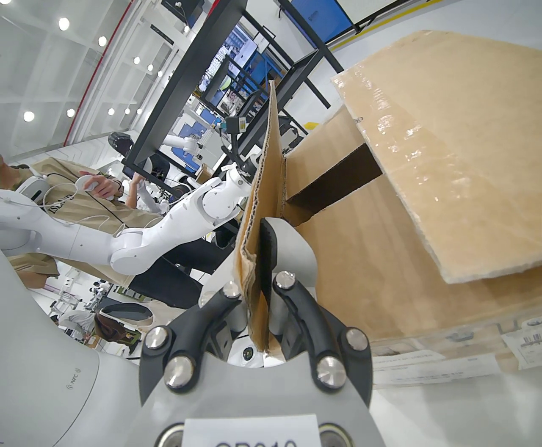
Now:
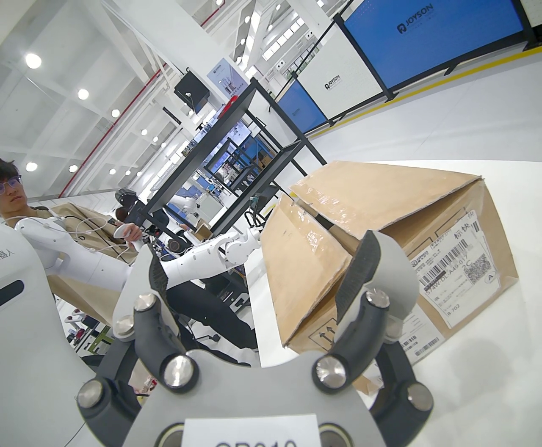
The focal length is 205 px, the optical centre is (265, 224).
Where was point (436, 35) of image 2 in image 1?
out of view
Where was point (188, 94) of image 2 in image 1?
[178, 4]
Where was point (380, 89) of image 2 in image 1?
out of view
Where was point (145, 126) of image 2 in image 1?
[137, 53]
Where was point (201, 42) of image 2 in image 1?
out of view
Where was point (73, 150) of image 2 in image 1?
[66, 91]
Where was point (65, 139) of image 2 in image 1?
[56, 80]
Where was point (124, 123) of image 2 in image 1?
[113, 52]
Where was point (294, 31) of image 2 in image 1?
out of view
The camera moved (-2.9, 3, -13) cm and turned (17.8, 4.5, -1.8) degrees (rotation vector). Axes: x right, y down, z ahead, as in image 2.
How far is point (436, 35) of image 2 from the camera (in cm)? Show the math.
Match in image 1: out of view, so can't triangulate
Depth ≈ 162.3 cm
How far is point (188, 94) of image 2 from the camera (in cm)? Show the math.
Match in image 1: (178, 4)
Lens distortion: too large to triangulate
Depth ≈ 339.5 cm
